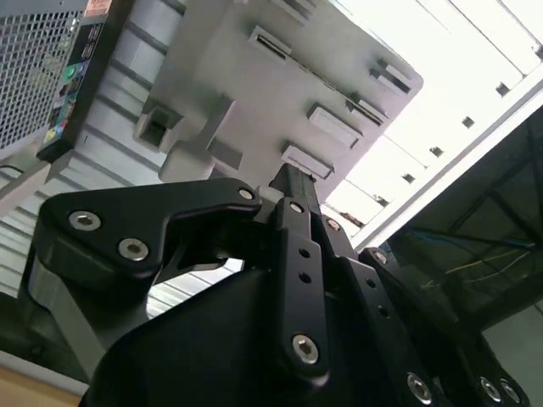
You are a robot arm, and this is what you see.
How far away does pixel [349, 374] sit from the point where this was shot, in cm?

7.2 cm

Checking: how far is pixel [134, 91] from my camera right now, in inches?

13.2 in

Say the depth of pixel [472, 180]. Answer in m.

1.225 m

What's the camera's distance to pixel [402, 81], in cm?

29.2 cm

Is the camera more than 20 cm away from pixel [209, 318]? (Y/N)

N

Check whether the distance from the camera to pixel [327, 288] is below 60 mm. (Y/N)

N

